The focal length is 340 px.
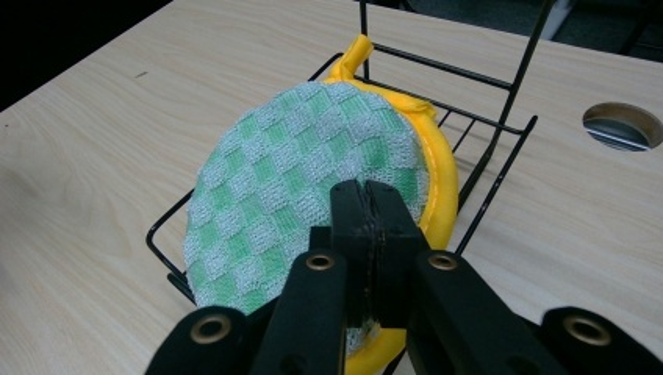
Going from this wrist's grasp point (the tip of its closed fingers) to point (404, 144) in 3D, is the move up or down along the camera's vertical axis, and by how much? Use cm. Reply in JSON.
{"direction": "up", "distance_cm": 2.2}

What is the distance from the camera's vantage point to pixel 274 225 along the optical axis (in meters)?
0.128

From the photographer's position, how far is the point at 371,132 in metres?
0.121

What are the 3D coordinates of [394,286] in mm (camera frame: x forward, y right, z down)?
(77, 14, 23)

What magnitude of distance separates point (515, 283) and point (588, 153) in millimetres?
117

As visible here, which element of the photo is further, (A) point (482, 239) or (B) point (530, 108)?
(B) point (530, 108)

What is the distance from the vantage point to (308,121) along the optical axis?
0.460ft

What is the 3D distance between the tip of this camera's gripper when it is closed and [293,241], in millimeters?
27

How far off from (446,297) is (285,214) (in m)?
0.078

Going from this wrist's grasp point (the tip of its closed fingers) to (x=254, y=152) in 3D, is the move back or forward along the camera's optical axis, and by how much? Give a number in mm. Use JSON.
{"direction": "forward", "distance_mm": 37}

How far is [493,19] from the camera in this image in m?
1.394

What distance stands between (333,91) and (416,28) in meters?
0.264

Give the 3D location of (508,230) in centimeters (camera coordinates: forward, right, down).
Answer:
(21.5, 11.3, 2.8)

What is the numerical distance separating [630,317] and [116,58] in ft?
1.784

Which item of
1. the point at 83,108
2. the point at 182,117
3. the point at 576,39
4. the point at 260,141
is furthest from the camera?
the point at 576,39

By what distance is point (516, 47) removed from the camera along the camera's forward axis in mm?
315

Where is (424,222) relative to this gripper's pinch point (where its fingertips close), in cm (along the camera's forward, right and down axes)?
(1.1, 2.5, 0.6)

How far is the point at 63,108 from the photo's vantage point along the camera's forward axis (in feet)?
1.237

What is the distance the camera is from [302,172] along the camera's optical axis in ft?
0.430

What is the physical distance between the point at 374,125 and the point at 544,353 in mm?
88

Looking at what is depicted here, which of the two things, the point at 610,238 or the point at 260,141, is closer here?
the point at 260,141

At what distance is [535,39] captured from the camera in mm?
172

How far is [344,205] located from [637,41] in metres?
1.604

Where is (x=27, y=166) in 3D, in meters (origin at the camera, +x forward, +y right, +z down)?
(0.329, -0.296, -0.020)

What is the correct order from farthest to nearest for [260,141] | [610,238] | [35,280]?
1. [35,280]
2. [610,238]
3. [260,141]

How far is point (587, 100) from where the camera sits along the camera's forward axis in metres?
0.266
